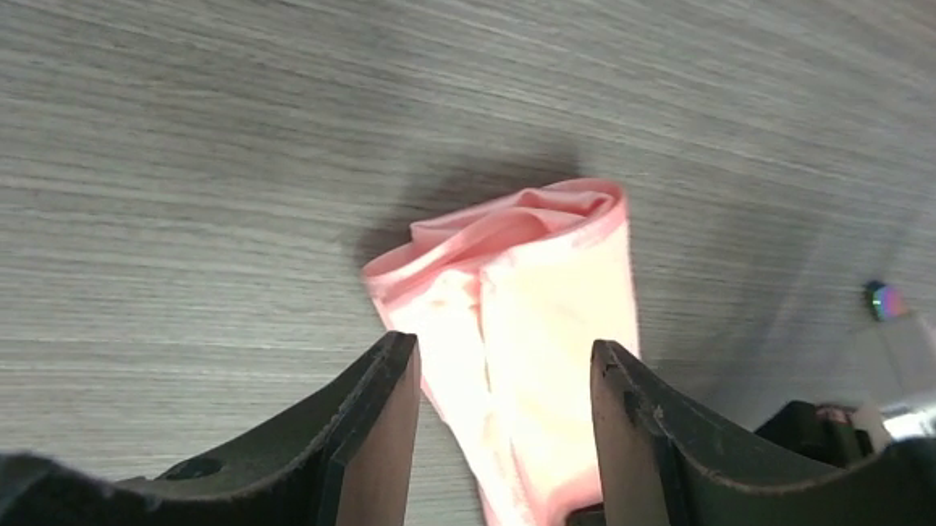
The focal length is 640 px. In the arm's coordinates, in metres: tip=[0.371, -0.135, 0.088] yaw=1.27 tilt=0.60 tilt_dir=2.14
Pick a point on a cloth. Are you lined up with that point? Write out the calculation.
Cloth: at (506, 285)
Going straight down, the gripper lands at: (430, 259)
Gap right in the picture ≈ 0.020 m
Gap up in the picture ≈ -0.008 m
Picture right, in the arm's axes = (cos(yaw), sin(yaw)) = (cos(1.27), sin(1.27)) = (0.296, 0.955)
Picture up, in the arm's axes = (-sin(yaw), cos(yaw)) = (-0.955, 0.296)
Move = gap right * picture right + gap up * picture up = 0.020 * (0.296, 0.955) + (-0.008) * (-0.955, 0.296) = (0.014, 0.017) m
New position = tip + move = (0.371, -0.135) + (0.014, 0.017) = (0.385, -0.118) m
Length of the move = sqrt(0.014^2 + 0.017^2) = 0.022 m
Lined up (within 0.02 m)? 0.022 >= 0.02, so no
